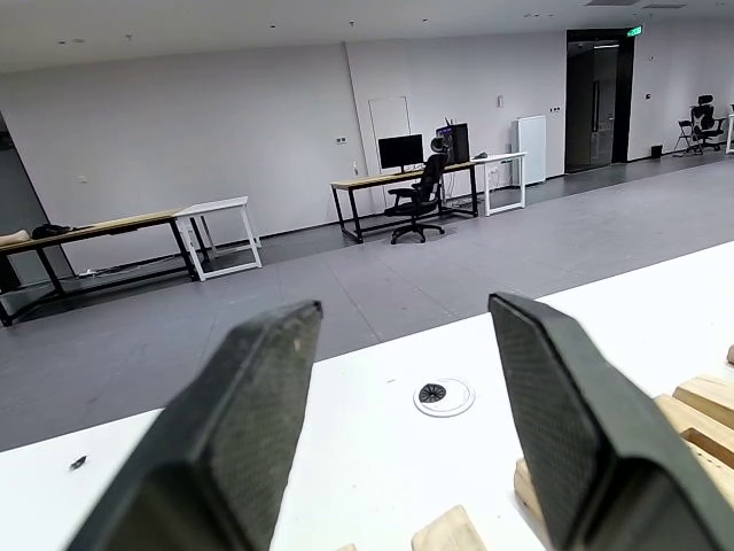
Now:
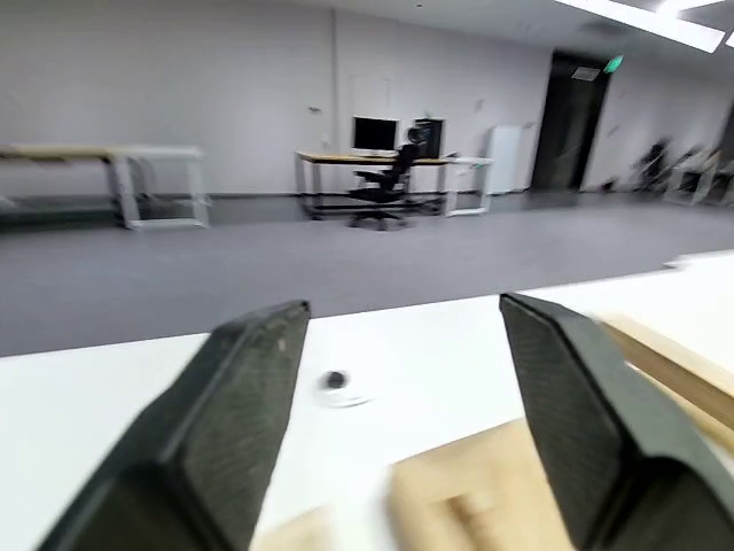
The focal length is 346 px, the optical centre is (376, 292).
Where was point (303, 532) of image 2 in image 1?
[448, 530]
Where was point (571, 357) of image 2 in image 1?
on the gripper
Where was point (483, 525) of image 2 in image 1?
hidden
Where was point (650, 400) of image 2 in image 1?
on the gripper
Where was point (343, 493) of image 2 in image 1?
[473, 493]
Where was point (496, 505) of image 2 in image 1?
hidden
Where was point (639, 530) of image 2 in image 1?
on the gripper
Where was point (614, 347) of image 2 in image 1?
on the gripper
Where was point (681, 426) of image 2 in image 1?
on the gripper
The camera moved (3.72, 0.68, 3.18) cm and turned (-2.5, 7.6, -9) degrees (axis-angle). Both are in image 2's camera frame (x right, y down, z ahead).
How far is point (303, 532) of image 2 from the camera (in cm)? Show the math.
In image 1: (448, 530)
Lens distortion: small
With the camera's turn undone = (448, 530) rotated by (2.5, -7.6, 9) degrees = (365, 510)
Shift in x = 365 - 303 = 62 px
Pixels from centre = 365 - 376 = -11 px
Depth = (focal length * move right - pixels from centre * move ahead) / shift = (346 * 3.72 - (-11) * 3.18) / 62 = (1287.12 - (-34.98)) / 62 = 1322.1 / 62 = 21.3 cm
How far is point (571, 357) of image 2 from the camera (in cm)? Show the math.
In image 1: it moves with the camera, so can't triangulate
Depth: about 6.3 cm
